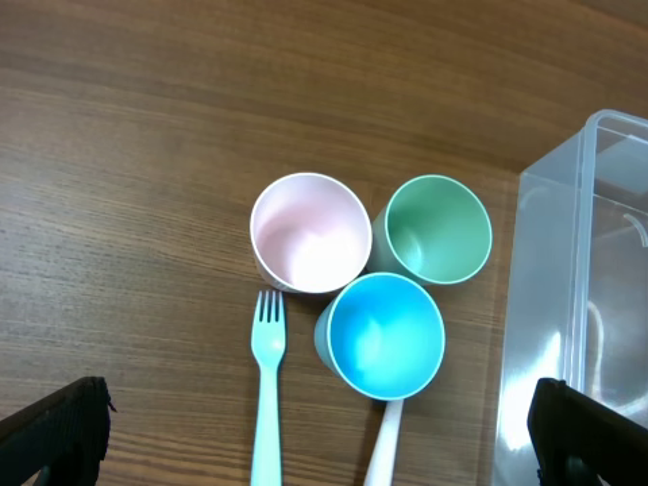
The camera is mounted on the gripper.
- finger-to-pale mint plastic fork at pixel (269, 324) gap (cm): 24
